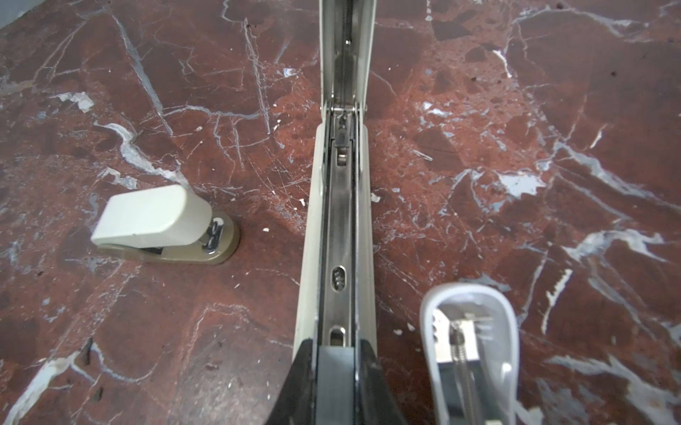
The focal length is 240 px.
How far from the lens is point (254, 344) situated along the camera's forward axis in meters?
0.12

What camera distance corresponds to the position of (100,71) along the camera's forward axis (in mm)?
223

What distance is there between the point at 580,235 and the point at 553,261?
0.02m

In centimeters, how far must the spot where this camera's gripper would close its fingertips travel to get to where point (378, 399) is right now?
3.9

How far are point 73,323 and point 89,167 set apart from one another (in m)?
0.11

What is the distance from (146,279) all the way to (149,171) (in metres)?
0.07

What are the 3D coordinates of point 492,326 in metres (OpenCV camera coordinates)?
(0.050, 0.033, 0.075)

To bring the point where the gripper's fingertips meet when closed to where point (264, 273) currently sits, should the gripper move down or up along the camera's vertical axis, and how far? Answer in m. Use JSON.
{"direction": "up", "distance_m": 0.021}

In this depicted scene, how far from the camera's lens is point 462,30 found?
0.600 ft

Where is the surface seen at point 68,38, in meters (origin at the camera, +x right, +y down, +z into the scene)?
(-0.280, -0.177, 0.255)

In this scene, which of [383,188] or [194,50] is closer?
[383,188]

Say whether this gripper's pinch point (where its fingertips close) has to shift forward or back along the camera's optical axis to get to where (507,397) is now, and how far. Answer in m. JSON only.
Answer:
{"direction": "back", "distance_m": 0.018}

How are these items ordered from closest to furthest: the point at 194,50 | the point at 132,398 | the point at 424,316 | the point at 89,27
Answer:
the point at 424,316
the point at 132,398
the point at 194,50
the point at 89,27

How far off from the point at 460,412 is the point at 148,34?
360mm

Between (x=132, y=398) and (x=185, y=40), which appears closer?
(x=132, y=398)

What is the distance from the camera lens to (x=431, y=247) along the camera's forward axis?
123 millimetres

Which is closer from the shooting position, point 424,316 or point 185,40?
point 424,316

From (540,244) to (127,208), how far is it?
0.20 m

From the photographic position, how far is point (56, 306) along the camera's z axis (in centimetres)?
13.6

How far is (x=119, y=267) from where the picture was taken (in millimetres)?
141

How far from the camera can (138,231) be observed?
0.10 m

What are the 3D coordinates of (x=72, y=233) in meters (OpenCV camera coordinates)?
(-0.168, 0.012, 0.155)

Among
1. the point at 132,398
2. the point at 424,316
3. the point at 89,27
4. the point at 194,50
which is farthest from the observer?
the point at 89,27

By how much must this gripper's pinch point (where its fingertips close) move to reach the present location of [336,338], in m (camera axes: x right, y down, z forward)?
(0.003, -0.010, -0.010)

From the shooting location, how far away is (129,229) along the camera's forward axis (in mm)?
107

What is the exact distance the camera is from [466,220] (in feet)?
0.41

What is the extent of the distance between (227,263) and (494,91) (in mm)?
194
